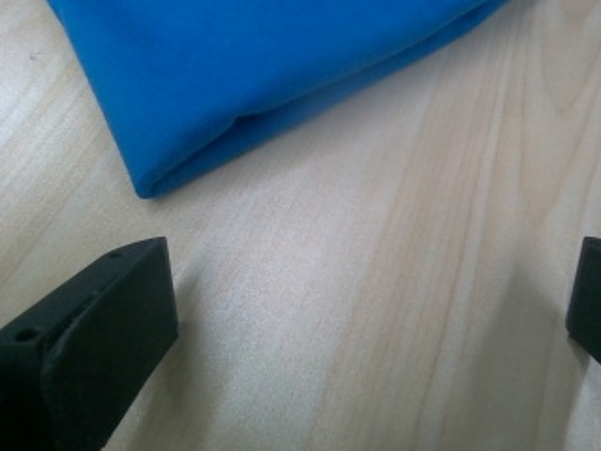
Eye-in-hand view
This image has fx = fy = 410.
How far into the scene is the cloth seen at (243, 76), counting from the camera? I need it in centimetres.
Its depth is about 10.6 cm.
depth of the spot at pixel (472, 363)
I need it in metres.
Approximately 0.091 m.
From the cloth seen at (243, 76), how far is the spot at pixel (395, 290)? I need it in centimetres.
Roughly 6.7 cm.
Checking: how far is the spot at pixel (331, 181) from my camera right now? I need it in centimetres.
11.4 cm from the camera.
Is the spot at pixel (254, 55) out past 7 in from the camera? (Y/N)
N
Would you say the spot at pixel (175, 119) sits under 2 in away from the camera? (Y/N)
N
